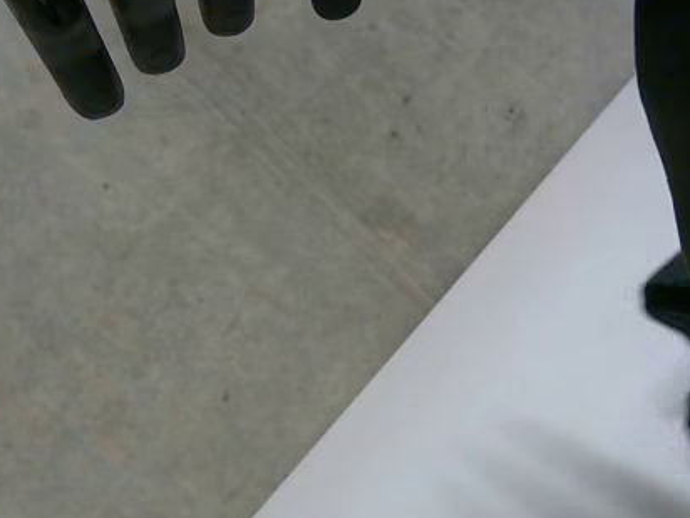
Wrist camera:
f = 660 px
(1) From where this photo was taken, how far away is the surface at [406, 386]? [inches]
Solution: Approximately 22.7 in.
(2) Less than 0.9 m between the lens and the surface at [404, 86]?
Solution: yes
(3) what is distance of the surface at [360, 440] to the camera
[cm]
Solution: Somewhere near 56.9 cm.
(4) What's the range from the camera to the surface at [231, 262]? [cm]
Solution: I'd say 64.1 cm.
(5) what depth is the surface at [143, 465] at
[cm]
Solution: Close to 62.2 cm.
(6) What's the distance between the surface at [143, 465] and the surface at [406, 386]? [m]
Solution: 0.263 m
